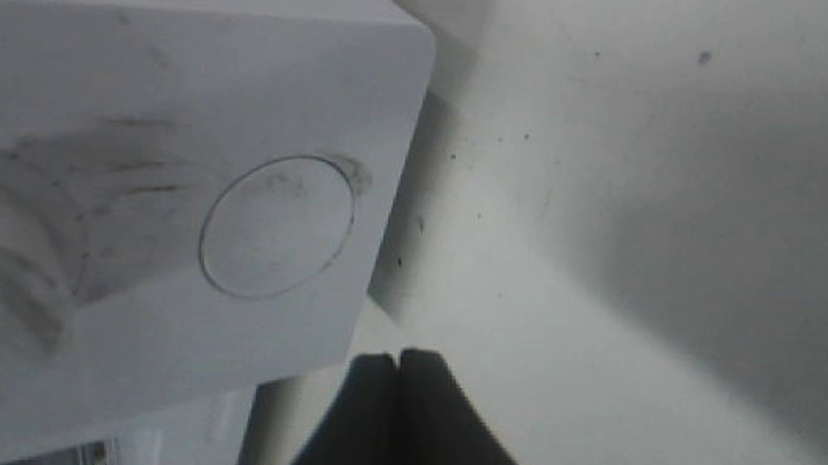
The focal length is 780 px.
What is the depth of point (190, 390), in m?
0.177
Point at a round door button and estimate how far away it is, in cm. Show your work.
Location: (275, 223)
Opposite edges: (202, 264), (351, 190)
Apparent span = √((351 − 202)² + (264 − 190)²) = 166 px
Actual span ≈ 3.5 cm
Depth = focal length × actual span / apparent span = 780 × 3.5 / 166 = 16.4 cm
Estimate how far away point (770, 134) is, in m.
0.125
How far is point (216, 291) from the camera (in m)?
0.163
